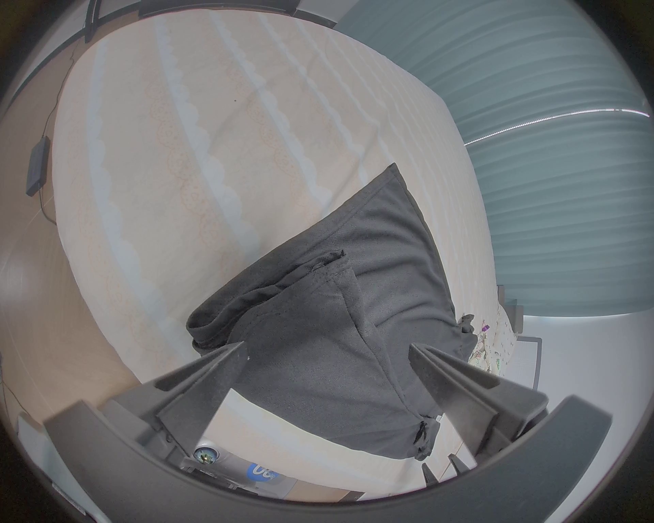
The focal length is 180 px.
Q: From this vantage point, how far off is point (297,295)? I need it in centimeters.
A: The depth is 13.5 cm.
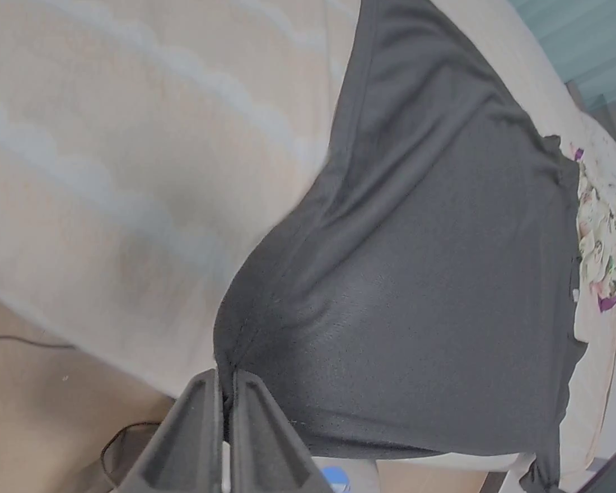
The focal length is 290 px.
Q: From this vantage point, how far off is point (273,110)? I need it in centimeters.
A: The depth is 14.7 cm.
